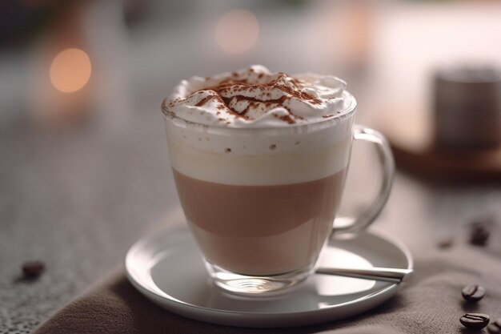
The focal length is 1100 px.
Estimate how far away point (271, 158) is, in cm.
51.5
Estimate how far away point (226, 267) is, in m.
0.55
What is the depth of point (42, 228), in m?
0.71
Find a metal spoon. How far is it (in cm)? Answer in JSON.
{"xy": [370, 273], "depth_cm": 55.0}
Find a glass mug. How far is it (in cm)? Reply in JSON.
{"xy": [267, 195], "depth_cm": 52.5}
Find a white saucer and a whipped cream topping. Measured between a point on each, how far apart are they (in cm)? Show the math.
White saucer: at (301, 305), depth ≈ 52.6 cm
Whipped cream topping: at (259, 98), depth ≈ 53.1 cm
Offset across the image ≈ 10.1 cm
Depth offset = 53.1 − 52.6 = 0.5 cm
Distance = √(offset across the image² + depth offset²) = √(10.1² + 0.5²) = 10.1 cm
